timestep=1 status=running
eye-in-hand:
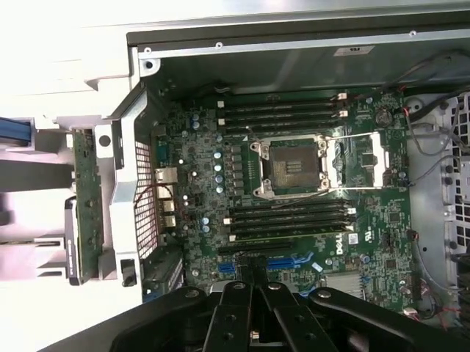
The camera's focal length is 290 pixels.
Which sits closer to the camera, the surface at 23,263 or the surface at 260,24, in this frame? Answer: Looking at the surface at 23,263 and the surface at 260,24, the camera sits closer to the surface at 260,24.
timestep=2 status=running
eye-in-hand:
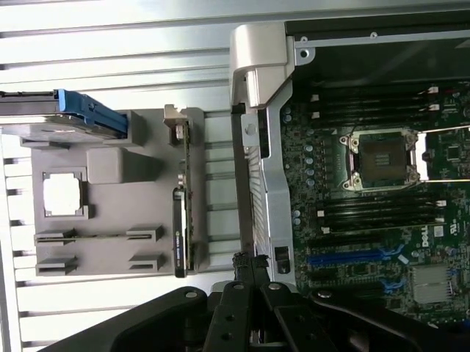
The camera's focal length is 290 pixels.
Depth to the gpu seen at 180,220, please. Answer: The gpu seen at 180,220 is at a depth of 29.0 cm.
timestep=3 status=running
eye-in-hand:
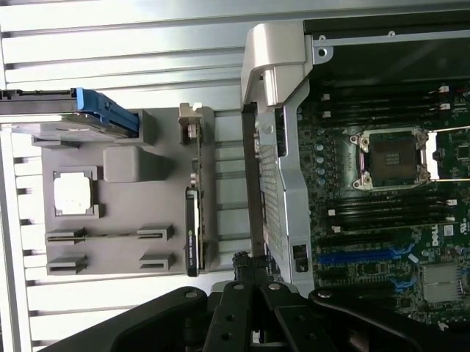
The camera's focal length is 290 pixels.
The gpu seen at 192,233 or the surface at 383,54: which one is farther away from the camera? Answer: Depth comparison of the gpu seen at 192,233 and the surface at 383,54: the farther is the gpu seen at 192,233.
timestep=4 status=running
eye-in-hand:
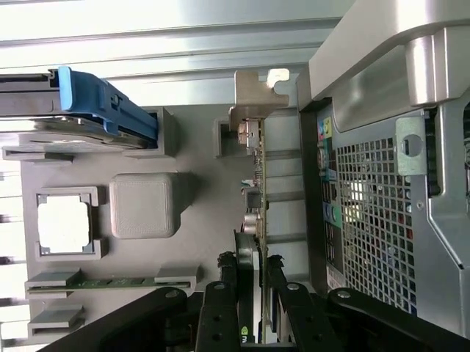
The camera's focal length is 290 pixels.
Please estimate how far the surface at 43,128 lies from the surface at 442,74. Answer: Straight-line distance, the surface at 43,128 to the surface at 442,74: 16.0 cm.
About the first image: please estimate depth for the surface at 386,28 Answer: Along the camera's viewing axis, the surface at 386,28 is 20.4 cm out.
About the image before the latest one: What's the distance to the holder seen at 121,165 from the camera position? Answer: The distance from the camera to the holder seen at 121,165 is 22.4 cm.
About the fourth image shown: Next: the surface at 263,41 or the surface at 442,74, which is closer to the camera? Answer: From the camera's viewpoint, the closer of the surface at 263,41 and the surface at 442,74 is the surface at 442,74.
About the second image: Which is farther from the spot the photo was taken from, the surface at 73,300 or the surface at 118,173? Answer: Of the surface at 73,300 and the surface at 118,173, the one farther from the camera is the surface at 73,300.
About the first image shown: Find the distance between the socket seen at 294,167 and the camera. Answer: The depth at the socket seen at 294,167 is 35.0 cm.
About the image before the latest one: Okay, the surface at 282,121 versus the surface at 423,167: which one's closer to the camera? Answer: When the surface at 282,121 and the surface at 423,167 are compared by distance to the camera, the closer is the surface at 282,121.
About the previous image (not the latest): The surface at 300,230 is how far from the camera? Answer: The range from the camera to the surface at 300,230 is 20.4 cm.
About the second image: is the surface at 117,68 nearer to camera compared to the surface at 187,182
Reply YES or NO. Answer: NO
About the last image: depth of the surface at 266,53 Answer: The image puts the surface at 266,53 at a depth of 26.7 cm.
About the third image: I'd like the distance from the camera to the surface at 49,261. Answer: The range from the camera to the surface at 49,261 is 36.4 cm.
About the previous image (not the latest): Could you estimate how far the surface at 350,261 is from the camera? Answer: The image puts the surface at 350,261 at a depth of 35.4 cm.
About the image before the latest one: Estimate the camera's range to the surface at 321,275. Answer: The camera's distance to the surface at 321,275 comes out to 35.6 cm.
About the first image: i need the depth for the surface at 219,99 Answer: The distance between the lens and the surface at 219,99 is 33.8 cm.
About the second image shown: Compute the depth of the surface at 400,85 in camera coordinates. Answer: Seen from the camera, the surface at 400,85 lies at a depth of 34.7 cm.
